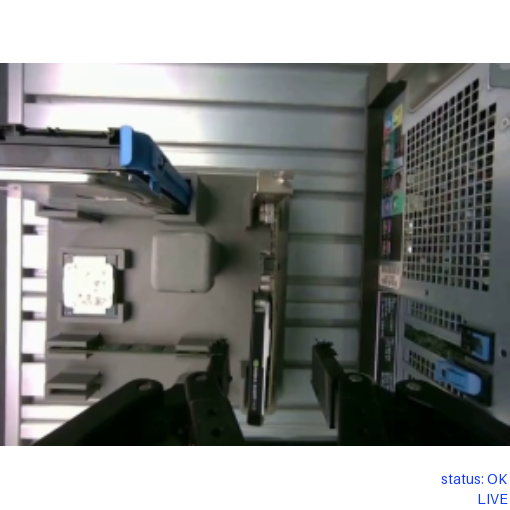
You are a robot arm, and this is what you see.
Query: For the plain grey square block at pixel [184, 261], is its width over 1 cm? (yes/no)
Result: yes
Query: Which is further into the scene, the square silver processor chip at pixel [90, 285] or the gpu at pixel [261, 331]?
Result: square silver processor chip
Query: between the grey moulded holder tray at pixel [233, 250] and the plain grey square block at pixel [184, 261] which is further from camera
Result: grey moulded holder tray
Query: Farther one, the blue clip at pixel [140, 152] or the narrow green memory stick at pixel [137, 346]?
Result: narrow green memory stick
